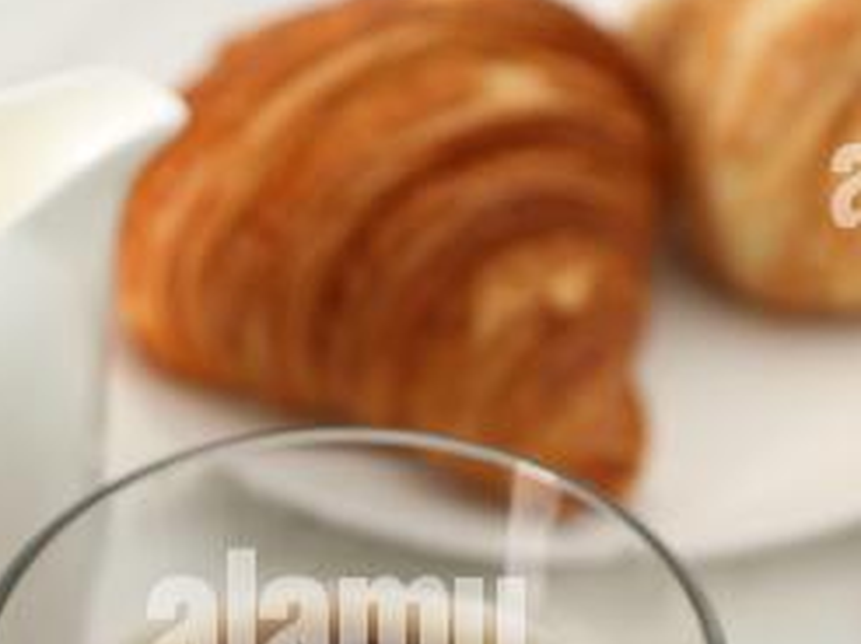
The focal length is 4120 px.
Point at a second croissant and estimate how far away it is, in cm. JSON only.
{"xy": [414, 222], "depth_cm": 58.4}
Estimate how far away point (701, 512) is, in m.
0.581
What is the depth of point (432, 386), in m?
0.592
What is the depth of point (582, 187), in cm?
59.1
